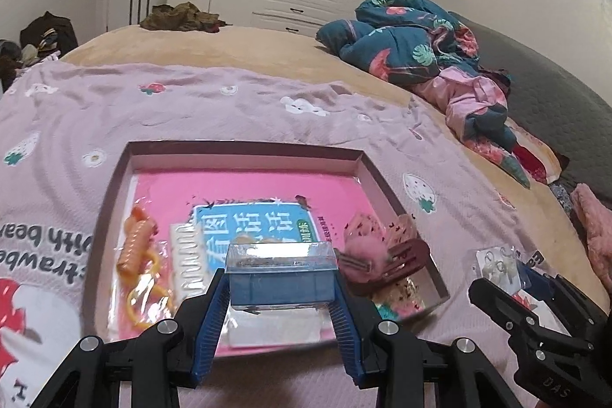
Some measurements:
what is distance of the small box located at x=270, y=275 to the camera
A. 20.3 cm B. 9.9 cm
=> B
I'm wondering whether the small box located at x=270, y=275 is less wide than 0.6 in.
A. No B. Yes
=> A
